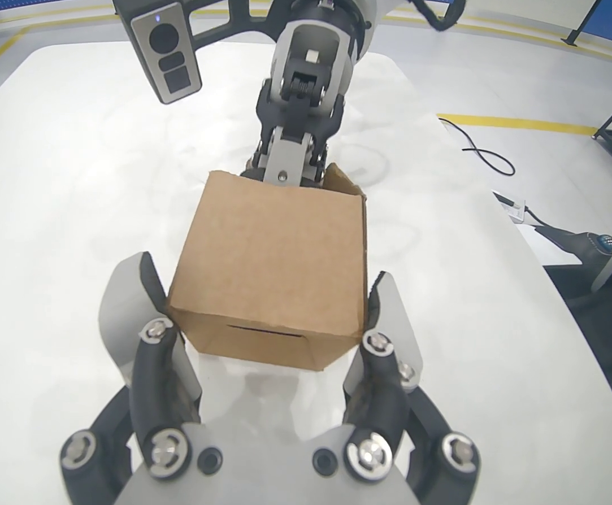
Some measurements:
Input: Range to the carton @ (275, 251)?
Output: 120mm
Input: Along the viewing direction, how far away is the surface at (30, 171)?
Output: 225mm
Input: how far is the carton @ (275, 251) from the surface at (30, 171) in real life
Output: 286mm
